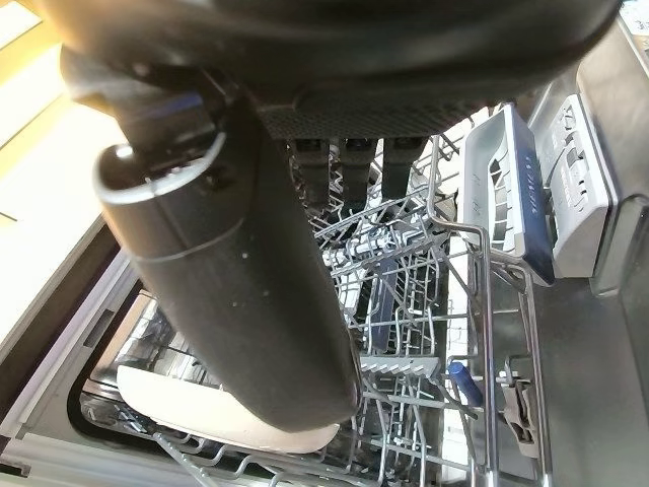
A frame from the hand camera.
(1) Guess how far point column 44, row 362 is from the lens.
Solution: approx. 27.2 centimetres
(2) Distance of point column 610, row 122 from the lens?
Solution: approx. 20.2 centimetres
(3) What's the 3D distance point column 510, row 103 to point column 44, row 362?
Solution: approx. 48.6 centimetres
(4) Point column 91, row 304 and point column 610, row 122: distance?
Solution: approx. 44.6 centimetres
